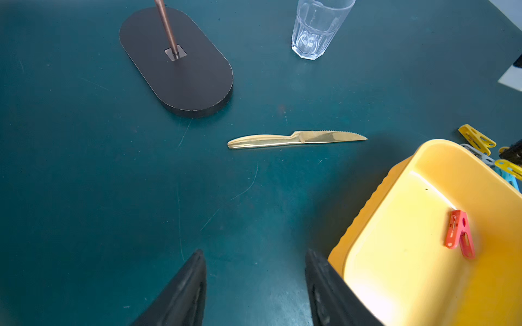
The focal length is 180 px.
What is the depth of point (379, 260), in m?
0.226
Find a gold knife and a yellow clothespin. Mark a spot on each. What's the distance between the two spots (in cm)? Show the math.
Gold knife: at (327, 136), depth ≈ 28.2 cm
Yellow clothespin: at (474, 137), depth ≈ 30.3 cm
Gap across the image ≈ 25.3 cm
Depth gap = 30.3 - 28.2 = 2.1 cm
Straight-line distance = √(gap across the image² + depth gap²) = √(25.3² + 2.1²) = 25.4 cm
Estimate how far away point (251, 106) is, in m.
0.287
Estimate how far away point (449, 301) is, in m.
0.219
